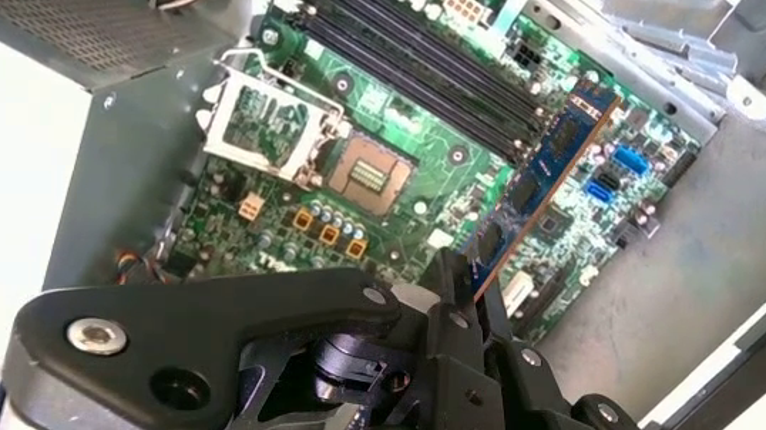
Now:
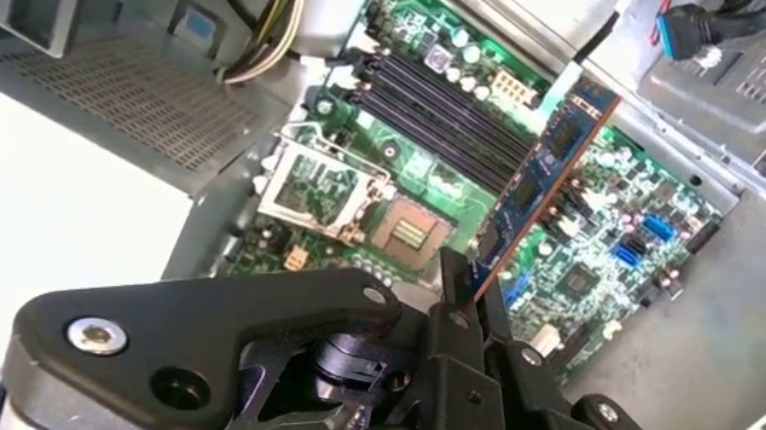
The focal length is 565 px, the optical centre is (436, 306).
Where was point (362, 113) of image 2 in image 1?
[310, 42]
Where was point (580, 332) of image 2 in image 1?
[555, 278]
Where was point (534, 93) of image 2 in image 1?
[489, 11]
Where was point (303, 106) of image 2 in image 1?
[249, 38]
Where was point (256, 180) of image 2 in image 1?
[199, 114]
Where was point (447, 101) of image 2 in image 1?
[399, 25]
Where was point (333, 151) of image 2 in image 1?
[282, 84]
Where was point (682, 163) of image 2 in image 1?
[656, 89]
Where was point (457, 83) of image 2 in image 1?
[406, 2]
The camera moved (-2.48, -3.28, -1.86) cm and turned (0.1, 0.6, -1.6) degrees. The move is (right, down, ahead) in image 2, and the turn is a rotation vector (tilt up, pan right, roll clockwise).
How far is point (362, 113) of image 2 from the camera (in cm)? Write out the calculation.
In image 1: (310, 42)
Lens distortion: small
Corrected for the turn = (310, 42) rotated by (-0.1, -0.6, 1.6) degrees = (311, 39)
Shift in y = 39 - 113 = -74 px
Pixels from centre = 39 - 306 = -267 px
Depth = (focal length * move down - pixels from centre * move ahead) / shift = (565 * (-3.28) - (-267) * (-1.86)) / (-74) = (-1853.2 - 496.62) / (-74) = -2349.82 / (-74) = 31.8 cm
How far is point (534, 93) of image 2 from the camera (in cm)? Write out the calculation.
In image 1: (489, 11)
Lens distortion: small
Corrected for the turn = (489, 11) rotated by (-0.1, -0.6, 1.6) degrees = (491, 14)
Shift in y = 14 - 93 = -79 px
Pixels from centre = 14 - 306 = -292 px
Depth = (focal length * move down - pixels from centre * move ahead) / shift = (565 * (-3.28) - (-292) * (-1.86)) / (-79) = (-1853.2 - 543.12) / (-79) = -2396.32 / (-79) = 30.3 cm
